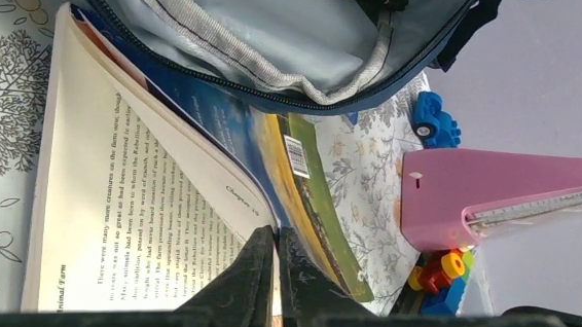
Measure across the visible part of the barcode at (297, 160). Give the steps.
True size ≈ 2.9 cm
Opposite edges: (292, 138), (301, 176)
Size in pixels = sqrt((301 - 292)^2 + (176 - 138)^2) = 39 px
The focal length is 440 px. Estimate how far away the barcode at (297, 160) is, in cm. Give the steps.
Depth = focal length * true size / size in pixels = 440 * 2.9 / 39 = 32.7 cm
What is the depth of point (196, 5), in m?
0.176
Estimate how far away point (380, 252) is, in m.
0.446
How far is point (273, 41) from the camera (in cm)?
20.7
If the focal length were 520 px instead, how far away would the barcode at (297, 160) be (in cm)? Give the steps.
Depth = focal length * true size / size in pixels = 520 * 2.9 / 39 = 38.7 cm
